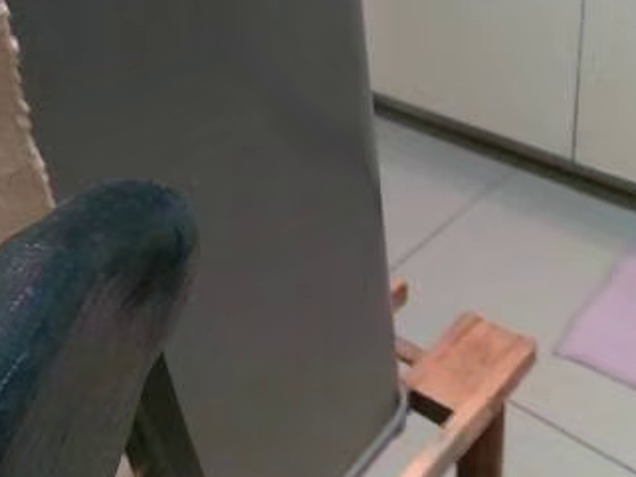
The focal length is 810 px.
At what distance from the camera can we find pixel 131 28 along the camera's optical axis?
164 millimetres

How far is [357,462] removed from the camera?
30.6cm

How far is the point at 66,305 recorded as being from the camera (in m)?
0.070

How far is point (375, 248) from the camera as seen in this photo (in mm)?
271

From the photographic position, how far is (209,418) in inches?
8.92

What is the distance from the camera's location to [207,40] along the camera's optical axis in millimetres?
181

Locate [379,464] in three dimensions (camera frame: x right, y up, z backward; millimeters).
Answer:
(25, -89, -328)

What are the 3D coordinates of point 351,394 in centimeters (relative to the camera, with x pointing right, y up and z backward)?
(1.2, -5.4, -28.8)

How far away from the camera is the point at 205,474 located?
233 mm

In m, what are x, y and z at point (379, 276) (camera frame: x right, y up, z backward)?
(0.022, -0.013, -0.280)

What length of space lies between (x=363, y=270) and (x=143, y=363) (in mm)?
182

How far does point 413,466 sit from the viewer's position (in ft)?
1.032

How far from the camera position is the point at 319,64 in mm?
217

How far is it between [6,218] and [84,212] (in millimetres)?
82
